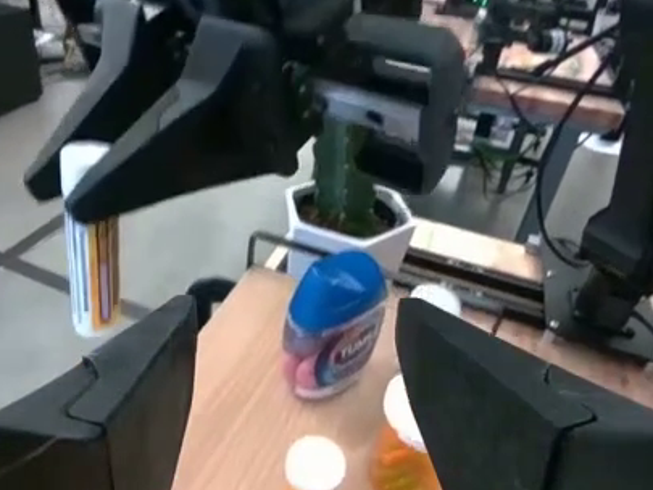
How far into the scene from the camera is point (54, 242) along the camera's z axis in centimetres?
203.8

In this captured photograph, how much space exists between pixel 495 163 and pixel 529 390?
2.862m

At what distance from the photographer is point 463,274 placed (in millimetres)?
718

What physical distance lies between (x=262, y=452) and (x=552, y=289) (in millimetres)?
508

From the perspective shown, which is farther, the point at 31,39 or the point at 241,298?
the point at 31,39

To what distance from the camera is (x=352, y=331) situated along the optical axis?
1.056ft

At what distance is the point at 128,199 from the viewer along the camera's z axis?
0.176m

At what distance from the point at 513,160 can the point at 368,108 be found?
2.668m

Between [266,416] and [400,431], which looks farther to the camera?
[266,416]

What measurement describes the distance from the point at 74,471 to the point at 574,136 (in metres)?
1.621

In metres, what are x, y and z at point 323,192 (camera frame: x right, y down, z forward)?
(-0.005, -0.057, 0.565)

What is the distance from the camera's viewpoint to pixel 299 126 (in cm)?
19.8

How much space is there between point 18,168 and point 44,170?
2770 millimetres

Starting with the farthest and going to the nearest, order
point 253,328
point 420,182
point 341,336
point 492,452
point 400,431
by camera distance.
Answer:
point 253,328 → point 341,336 → point 400,431 → point 420,182 → point 492,452

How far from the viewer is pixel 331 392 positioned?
0.342m

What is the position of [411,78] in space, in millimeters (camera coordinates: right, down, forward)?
(30, -60, 190)

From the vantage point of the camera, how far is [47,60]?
146.40 inches

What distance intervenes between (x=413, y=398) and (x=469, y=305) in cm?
60.7

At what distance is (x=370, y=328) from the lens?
0.334 meters

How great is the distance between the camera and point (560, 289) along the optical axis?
69.5 cm

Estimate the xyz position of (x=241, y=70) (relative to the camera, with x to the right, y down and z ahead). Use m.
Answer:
(-0.029, -0.059, 0.172)

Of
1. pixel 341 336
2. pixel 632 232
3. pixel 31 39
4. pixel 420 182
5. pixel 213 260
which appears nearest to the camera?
pixel 420 182

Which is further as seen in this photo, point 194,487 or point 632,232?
point 632,232
